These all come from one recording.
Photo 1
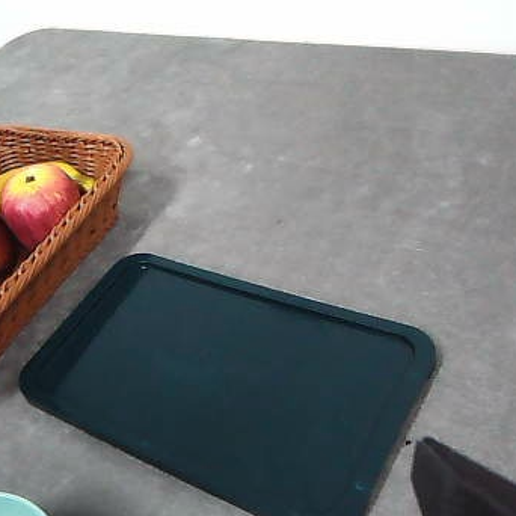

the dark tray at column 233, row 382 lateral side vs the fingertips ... right
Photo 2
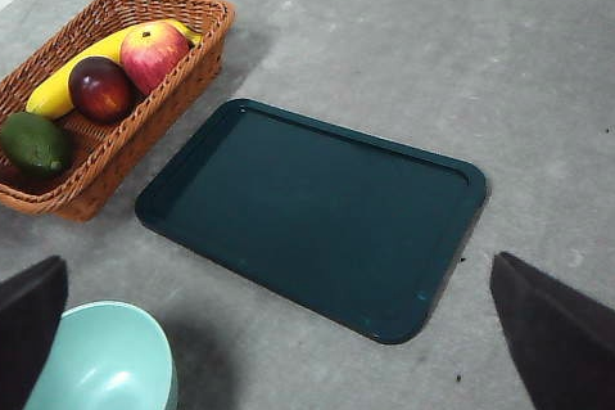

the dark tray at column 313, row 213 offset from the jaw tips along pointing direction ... 31.2 centimeters
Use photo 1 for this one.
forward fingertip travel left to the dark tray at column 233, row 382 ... 31.4 centimeters
